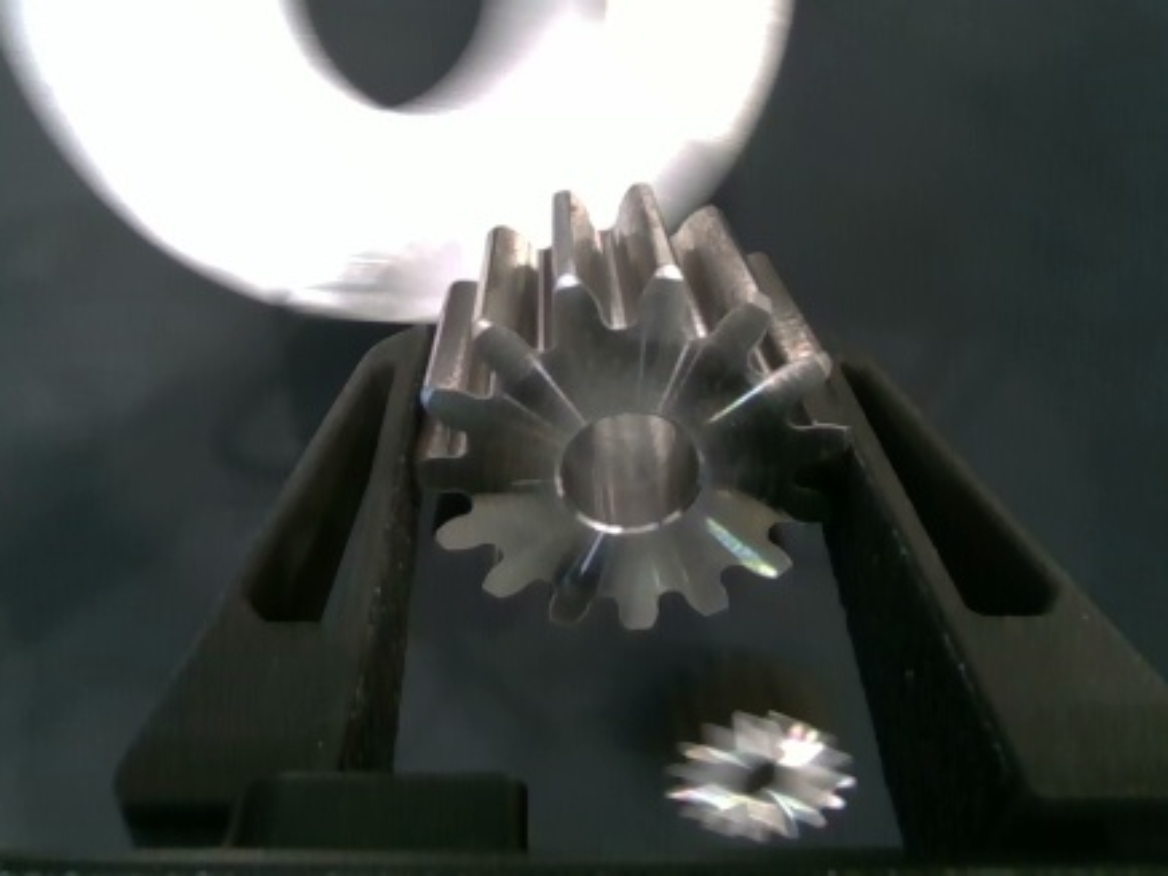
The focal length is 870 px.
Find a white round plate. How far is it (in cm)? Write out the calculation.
Position in the image: (196, 154)
Endpoints: (38, 117), (754, 117)
Size in the image = 754 - 38 = 716 px
Real size ≈ 14.5 cm
Depth = focal length × real size / size in the image = 870 × 14.5 / 716 = 17.6 cm
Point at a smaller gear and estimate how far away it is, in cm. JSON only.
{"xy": [630, 462], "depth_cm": 10.4}
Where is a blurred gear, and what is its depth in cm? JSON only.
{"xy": [762, 767], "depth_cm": 21.7}
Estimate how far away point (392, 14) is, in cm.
16.8
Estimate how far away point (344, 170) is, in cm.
17.9
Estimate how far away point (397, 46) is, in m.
0.17
